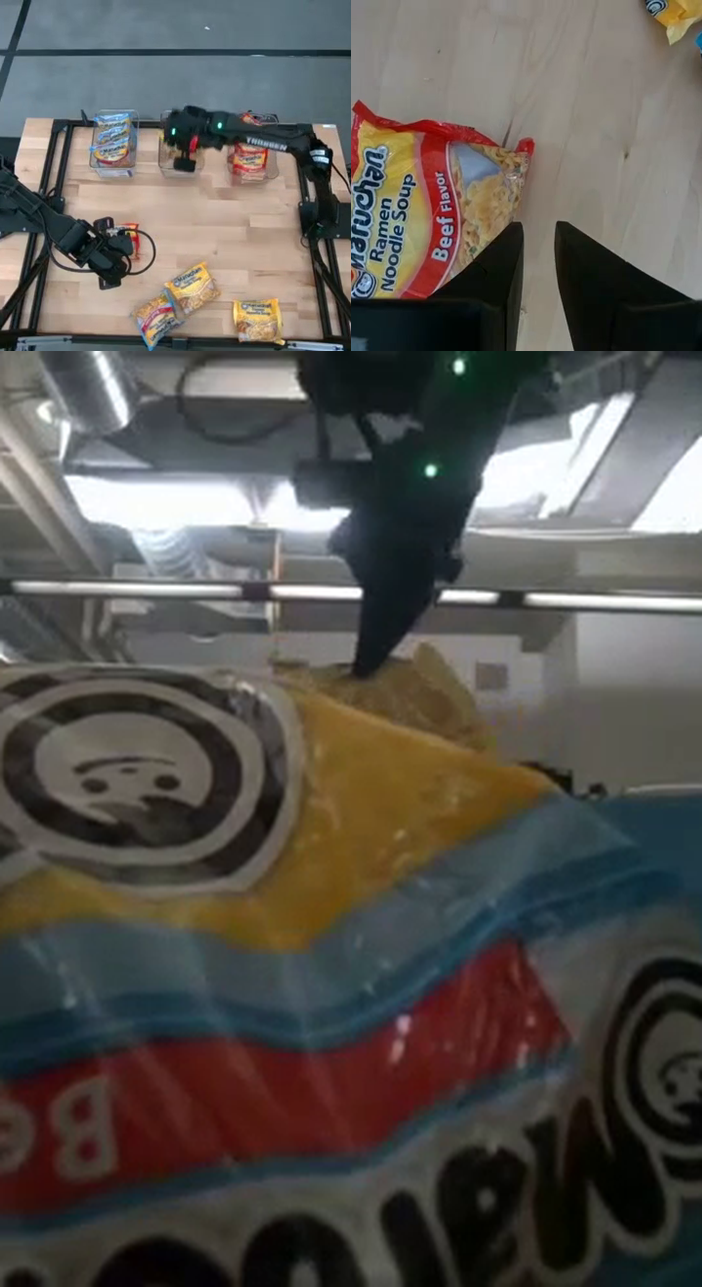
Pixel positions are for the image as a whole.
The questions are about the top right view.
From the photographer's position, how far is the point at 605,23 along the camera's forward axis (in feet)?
0.764

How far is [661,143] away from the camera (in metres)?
0.236

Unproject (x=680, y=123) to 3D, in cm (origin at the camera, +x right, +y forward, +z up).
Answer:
(11.1, 23.6, 3.8)

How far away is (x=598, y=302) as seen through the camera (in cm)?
6.7

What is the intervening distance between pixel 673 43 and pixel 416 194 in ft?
0.684

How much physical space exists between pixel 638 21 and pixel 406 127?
0.180 m

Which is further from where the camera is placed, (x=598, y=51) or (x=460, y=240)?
(x=598, y=51)

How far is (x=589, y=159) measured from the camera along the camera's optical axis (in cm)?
23.5

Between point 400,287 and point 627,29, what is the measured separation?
23.3cm

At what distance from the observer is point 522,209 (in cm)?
23.4

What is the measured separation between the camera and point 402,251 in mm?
181

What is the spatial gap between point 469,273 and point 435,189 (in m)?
0.124

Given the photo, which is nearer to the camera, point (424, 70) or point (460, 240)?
point (460, 240)

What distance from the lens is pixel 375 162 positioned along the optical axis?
0.598ft

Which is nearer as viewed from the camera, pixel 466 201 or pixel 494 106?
pixel 466 201

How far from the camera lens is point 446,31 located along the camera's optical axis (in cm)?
22.9

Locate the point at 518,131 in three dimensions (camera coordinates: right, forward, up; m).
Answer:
(-0.007, 0.232, 0.032)

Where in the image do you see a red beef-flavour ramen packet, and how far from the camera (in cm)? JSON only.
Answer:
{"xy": [422, 211], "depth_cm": 18.2}
